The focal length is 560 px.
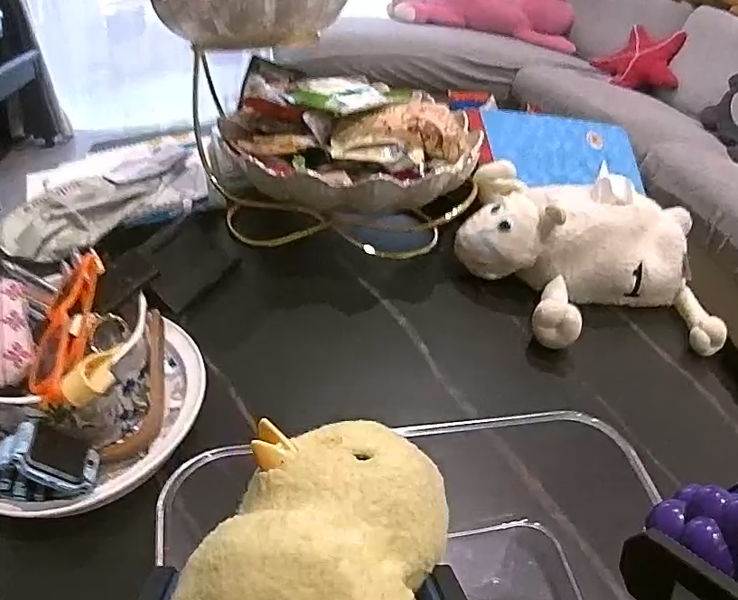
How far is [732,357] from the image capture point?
41.85 inches

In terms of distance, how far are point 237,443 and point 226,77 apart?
2336 millimetres

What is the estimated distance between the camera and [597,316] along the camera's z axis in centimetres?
53.6

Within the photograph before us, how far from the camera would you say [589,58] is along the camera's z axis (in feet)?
6.88

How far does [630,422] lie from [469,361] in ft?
0.48

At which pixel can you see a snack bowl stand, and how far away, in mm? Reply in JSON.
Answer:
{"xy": [346, 161], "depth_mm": 510}

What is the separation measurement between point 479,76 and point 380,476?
75.25 inches

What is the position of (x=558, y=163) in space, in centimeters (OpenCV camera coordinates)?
(23.5, -17.8, 65.6)

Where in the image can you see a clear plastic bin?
(617, 441)

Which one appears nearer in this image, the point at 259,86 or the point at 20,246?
the point at 20,246

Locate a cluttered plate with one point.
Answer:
(84, 405)

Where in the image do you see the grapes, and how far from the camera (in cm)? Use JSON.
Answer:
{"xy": [716, 522], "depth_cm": 11.3}

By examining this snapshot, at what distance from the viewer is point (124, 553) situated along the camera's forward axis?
287 millimetres

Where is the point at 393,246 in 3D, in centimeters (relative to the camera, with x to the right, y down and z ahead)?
(2.7, -5.9, 60.3)

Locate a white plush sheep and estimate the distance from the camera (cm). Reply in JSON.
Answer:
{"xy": [590, 251], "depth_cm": 51.6}

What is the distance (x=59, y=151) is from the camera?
2133 millimetres

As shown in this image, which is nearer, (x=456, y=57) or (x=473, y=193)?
(x=473, y=193)

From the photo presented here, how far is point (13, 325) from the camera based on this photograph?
320mm

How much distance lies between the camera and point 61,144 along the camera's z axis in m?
2.23

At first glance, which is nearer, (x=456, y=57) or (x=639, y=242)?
(x=639, y=242)

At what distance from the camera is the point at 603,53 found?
6.598ft

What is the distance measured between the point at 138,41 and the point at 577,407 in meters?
2.57
